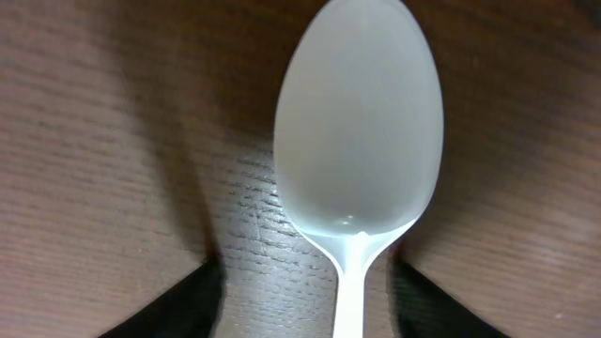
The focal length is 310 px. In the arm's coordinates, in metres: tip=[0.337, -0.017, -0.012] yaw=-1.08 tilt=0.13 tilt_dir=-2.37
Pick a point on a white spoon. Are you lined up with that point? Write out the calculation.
White spoon: at (358, 145)
Where the gripper would land: (299, 272)
Error right in the image ≈ 0.012 m
Error up in the image ≈ 0.050 m
Image right, in the arm's axes = (cos(yaw), sin(yaw)) = (cos(-1.08), sin(-1.08)) = (0.471, -0.882)
Image up, in the arm's axes = (-sin(yaw), cos(yaw)) = (0.882, 0.471)
Move = error right · image right + error up · image up = 0.012 · (0.471, -0.882) + 0.050 · (0.882, 0.471) = (0.050, 0.013) m
New position = tip + move = (0.337, -0.017) + (0.050, 0.013) = (0.387, -0.004) m
Distance to move = √(0.050² + 0.013²) = 0.052 m
Lined up (within 0.02 m)? 0.052 ≥ 0.02, so no
